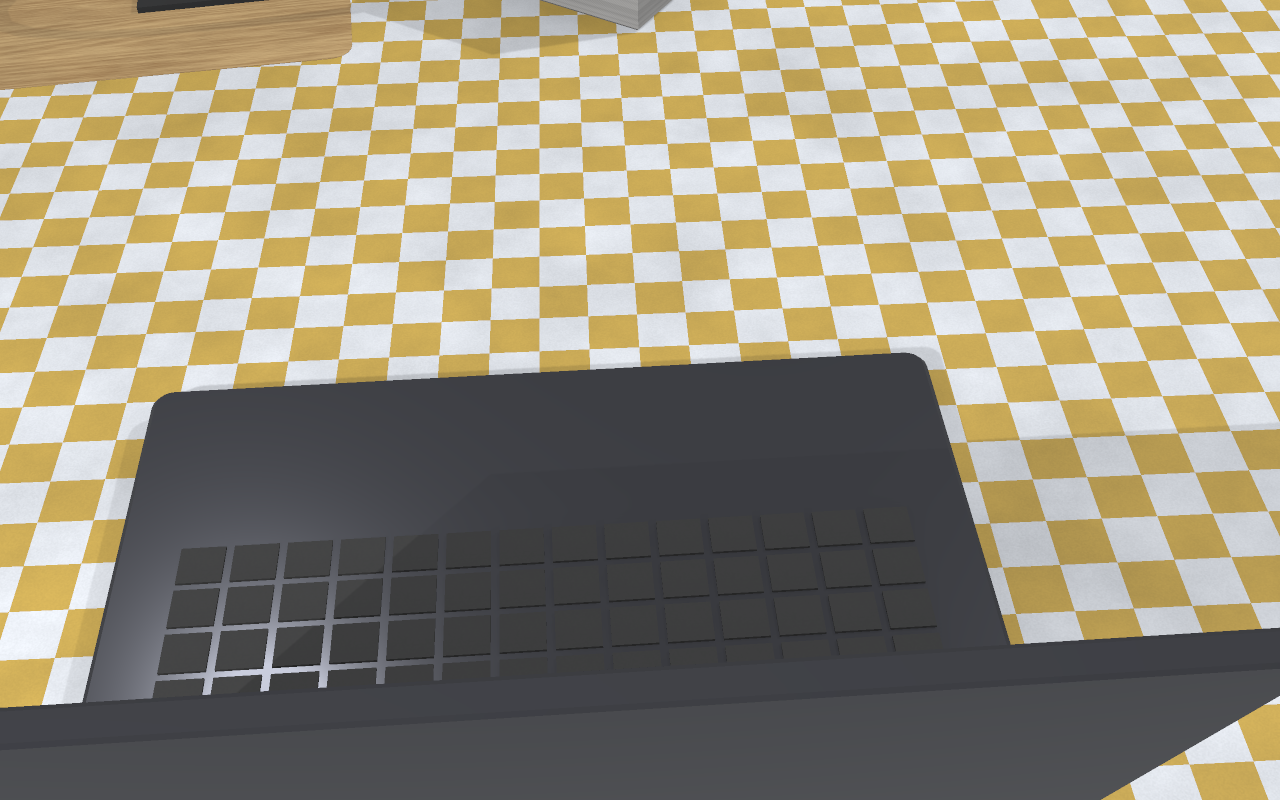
what is distance between pixel x=373, y=538 and the laptop at pixel x=592, y=578
~0.082m

Camera distance of pixel x=207, y=56?
~0.793m

How far is it from pixel x=813, y=159 over to pixel x=279, y=552?
~0.333m

Find the distance between pixel x=990, y=603 and the camera.
~0.513m

Work out how far the laptop at pixel x=592, y=578 is from the camera's viewpoint.
~0.522m

How far apart are pixel x=202, y=492 and pixel x=990, y=603 in real space, point to point?
~0.290m

